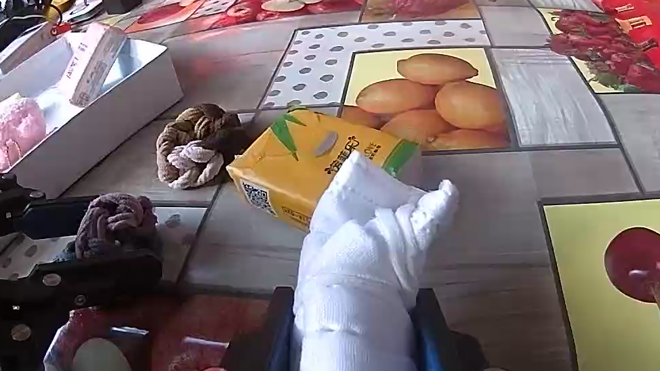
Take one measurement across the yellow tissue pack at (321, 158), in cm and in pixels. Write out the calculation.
True span ≈ 6.8 cm
Opposite edges: (243, 197), (378, 130)
Span in the image = √((378 - 243)² + (197 - 130)²) = 151 px
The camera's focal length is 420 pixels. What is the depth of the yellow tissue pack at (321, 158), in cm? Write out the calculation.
Distance from the camera = focal length × true span / span in the image = 420 × 6.8 / 151 = 18.9 cm
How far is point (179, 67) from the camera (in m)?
0.338
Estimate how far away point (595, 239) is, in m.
0.156
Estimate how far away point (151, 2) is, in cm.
55.0
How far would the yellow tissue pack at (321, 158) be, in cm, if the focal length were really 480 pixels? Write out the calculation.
Distance from the camera = focal length × true span / span in the image = 480 × 6.8 / 151 = 21.6 cm
